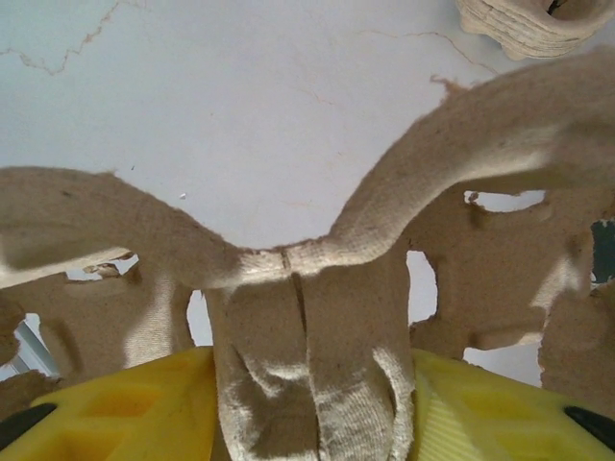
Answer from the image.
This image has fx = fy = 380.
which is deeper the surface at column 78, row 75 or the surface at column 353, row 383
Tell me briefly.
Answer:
The surface at column 78, row 75 is deeper.
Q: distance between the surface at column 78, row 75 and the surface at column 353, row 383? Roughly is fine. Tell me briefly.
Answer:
Just about 361 mm.
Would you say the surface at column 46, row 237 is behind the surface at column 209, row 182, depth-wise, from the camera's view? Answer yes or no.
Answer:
no
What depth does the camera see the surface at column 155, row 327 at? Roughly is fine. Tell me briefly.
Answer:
Maybe 95 mm.
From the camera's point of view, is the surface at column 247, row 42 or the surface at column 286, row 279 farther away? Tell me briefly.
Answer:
Probably the surface at column 247, row 42.
